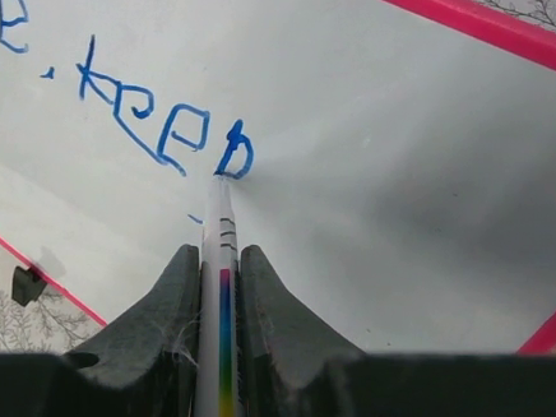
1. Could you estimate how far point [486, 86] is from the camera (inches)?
Roughly 5.2 in.
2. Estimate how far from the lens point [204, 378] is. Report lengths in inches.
Estimated at 3.8 in.
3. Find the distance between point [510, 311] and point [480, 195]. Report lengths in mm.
roughly 41 mm
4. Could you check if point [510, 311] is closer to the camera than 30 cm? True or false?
true
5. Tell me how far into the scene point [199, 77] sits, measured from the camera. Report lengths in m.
Estimated at 0.180 m.
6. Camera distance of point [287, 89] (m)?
Around 0.164 m.
